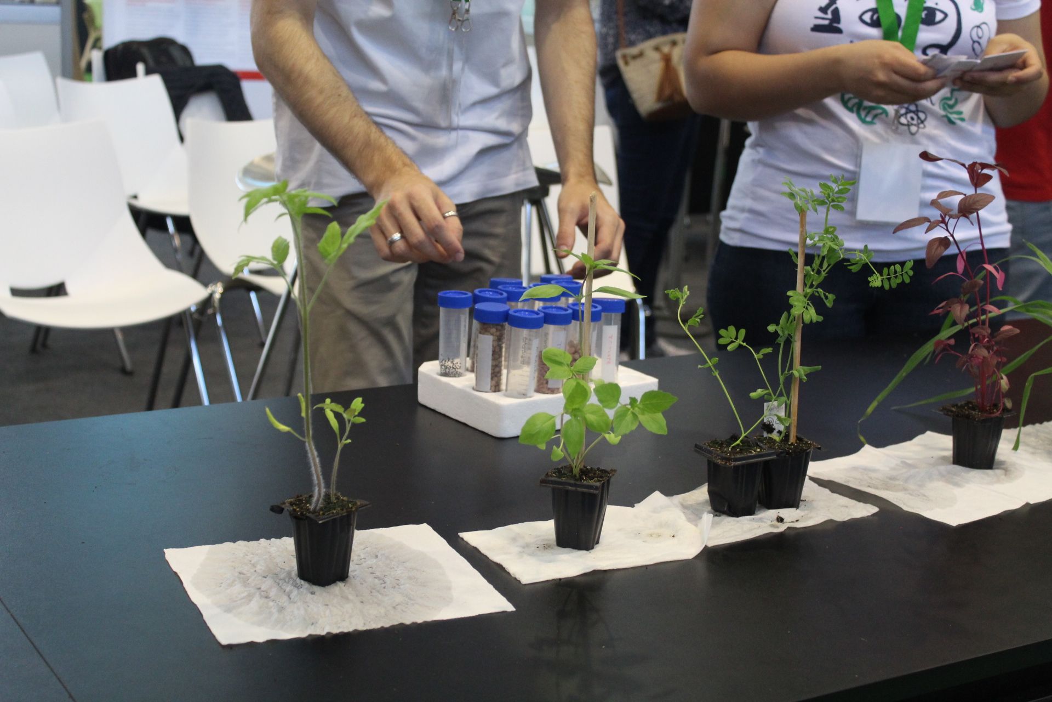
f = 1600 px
Prompt: dist the wooden plant stake at pixel (x=800, y=325) to the black plastic pot at pixel (x=323, y=544)? In feet, please. Format: JSON
Response: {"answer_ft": 1.6}

Prompt: Give me a length estimate for the white paper towel at pixel (x=350, y=603). In feet, please. Format: JSON
Response: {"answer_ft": 0.8}

Prompt: how wide would u say the plastic test tube at pixel (x=490, y=345) is
In feet, please. Format: JSON
Response: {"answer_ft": 0.1}

Prompt: Checking: how far is the wooden plant stake at pixel (x=800, y=325) from my camera right now? In feet, please. Format: JSON
Response: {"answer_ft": 4.8}

